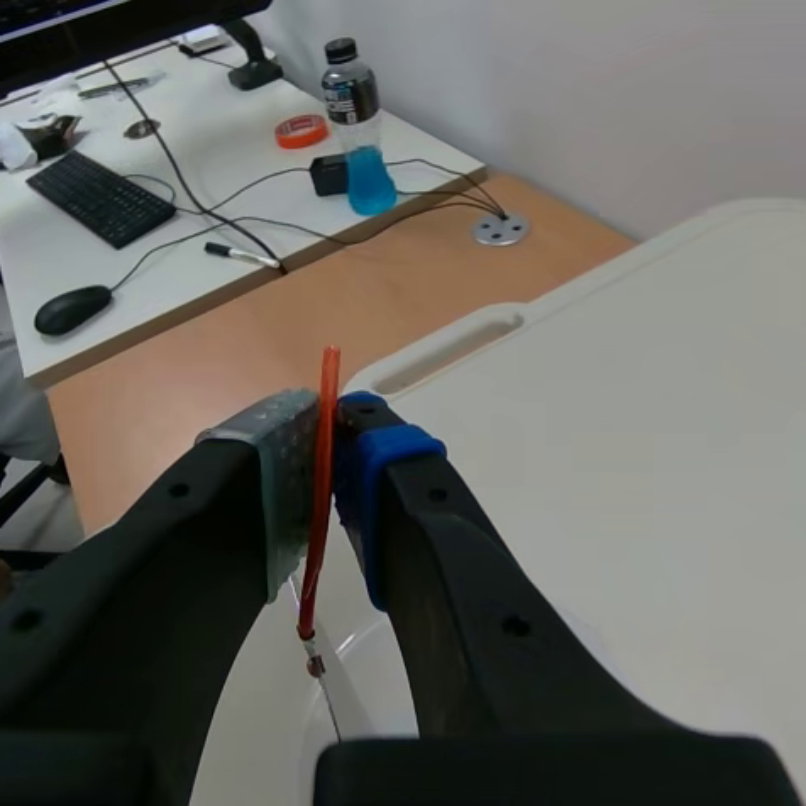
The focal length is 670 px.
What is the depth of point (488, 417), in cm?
36.2
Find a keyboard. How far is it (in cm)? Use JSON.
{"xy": [114, 207], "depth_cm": 106.4}
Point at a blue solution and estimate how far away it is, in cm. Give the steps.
Position in the image: (373, 193)
Edges: (370, 147), (374, 213)
Size in pixels = √((374 − 370)² + (213 − 147)²) = 66 px
Real size ≈ 8.8 cm
Depth = focal length × real size ÷ size in pixels = 670 × 8.8 ÷ 66 = 89.3 cm
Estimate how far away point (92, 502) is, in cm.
66.6
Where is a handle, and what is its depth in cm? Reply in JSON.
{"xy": [493, 322], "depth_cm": 42.3}
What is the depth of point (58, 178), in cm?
119.2
